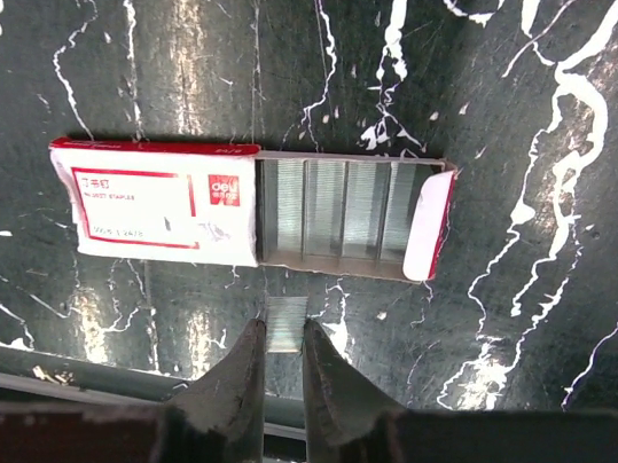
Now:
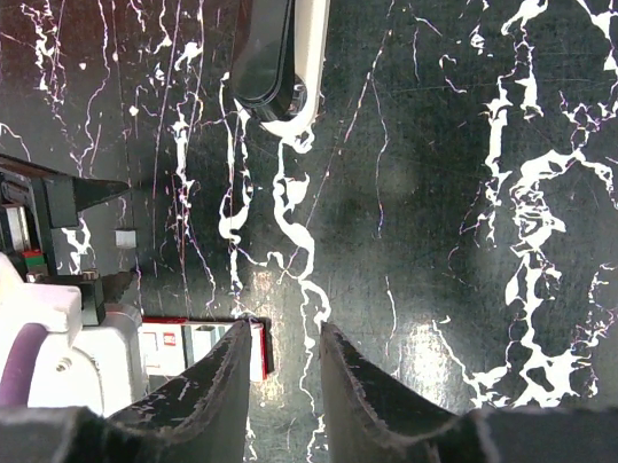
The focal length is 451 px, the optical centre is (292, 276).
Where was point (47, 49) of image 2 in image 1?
out of view
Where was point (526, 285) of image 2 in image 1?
out of view
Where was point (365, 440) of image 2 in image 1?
on the gripper
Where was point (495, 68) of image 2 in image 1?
out of view
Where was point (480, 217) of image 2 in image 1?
out of view
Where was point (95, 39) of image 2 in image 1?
out of view
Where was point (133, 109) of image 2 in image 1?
out of view
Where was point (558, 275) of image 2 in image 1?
out of view
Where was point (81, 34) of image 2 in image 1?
out of view
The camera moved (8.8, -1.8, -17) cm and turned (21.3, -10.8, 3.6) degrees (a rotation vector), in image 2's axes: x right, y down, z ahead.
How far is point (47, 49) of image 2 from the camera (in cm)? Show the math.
Match in image 1: out of view, so can't triangulate
Depth by eye ≈ 30.7 cm
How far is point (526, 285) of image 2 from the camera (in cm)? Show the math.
Match in image 1: out of view, so can't triangulate
Depth by eye ≈ 25.0 cm
